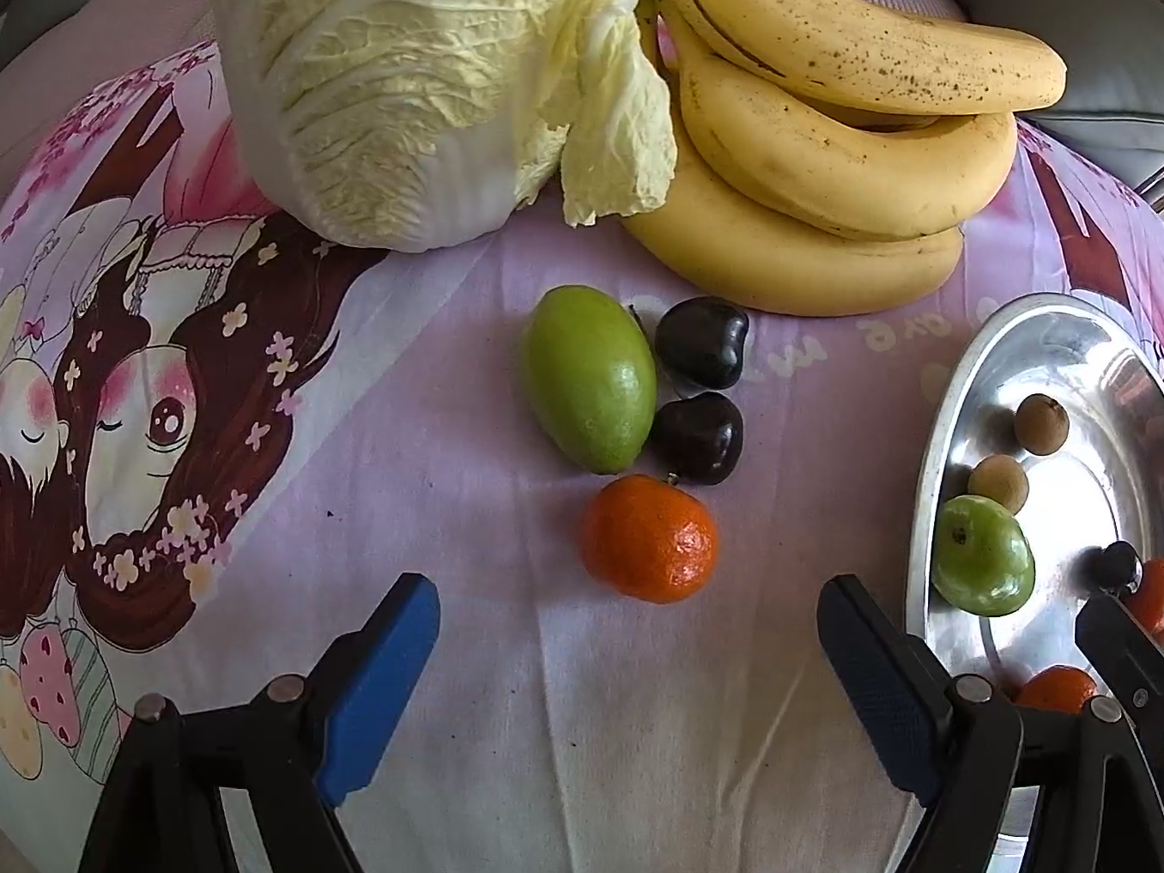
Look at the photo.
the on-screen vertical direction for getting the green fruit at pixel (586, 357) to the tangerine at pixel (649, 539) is down
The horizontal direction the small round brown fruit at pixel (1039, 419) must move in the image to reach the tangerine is left.
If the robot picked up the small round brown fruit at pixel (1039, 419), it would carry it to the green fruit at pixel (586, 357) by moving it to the left in the frame.
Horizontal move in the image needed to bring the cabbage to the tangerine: right.
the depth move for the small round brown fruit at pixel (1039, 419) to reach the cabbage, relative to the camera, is closer
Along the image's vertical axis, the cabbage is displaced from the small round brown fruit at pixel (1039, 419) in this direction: up.
